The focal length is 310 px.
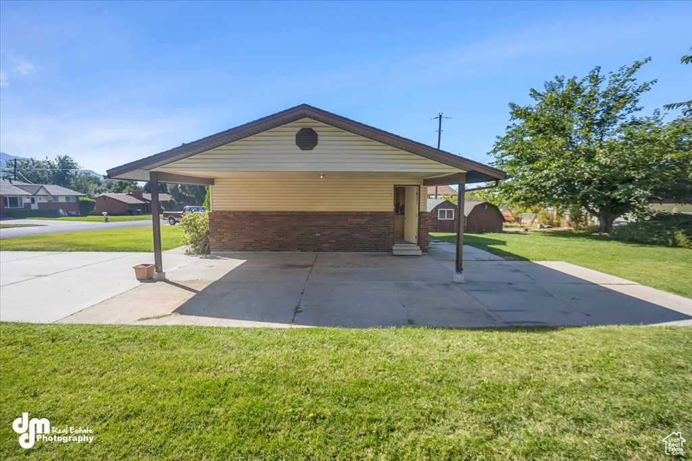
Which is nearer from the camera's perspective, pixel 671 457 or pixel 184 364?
pixel 671 457

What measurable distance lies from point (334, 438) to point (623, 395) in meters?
2.72

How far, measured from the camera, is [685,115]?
1318 centimetres

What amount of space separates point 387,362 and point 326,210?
25.0ft

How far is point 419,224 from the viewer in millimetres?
10852

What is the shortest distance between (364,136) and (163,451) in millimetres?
6061

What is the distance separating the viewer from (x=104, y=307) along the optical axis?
212 inches

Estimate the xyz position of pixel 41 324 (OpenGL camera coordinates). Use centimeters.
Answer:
(-454, -140, -458)

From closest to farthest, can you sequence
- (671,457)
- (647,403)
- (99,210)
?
(671,457)
(647,403)
(99,210)

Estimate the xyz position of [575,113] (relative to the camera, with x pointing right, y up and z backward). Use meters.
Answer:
(14.17, 7.26, -18.98)

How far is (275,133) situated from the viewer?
679cm

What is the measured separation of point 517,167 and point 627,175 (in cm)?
581

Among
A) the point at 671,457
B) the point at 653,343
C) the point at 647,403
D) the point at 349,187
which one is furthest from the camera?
the point at 349,187

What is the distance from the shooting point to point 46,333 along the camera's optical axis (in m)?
4.23

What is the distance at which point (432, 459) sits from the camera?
222 cm

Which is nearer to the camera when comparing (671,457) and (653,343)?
(671,457)

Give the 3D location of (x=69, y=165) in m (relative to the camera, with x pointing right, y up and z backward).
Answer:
(-66.23, 15.57, -73.75)

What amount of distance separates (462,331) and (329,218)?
6.94 metres

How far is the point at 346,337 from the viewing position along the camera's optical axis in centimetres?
413

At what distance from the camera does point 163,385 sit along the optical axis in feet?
9.95

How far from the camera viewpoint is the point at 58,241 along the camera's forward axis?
14008 mm

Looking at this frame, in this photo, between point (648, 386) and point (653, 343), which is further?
point (653, 343)

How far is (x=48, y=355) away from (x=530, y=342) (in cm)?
592
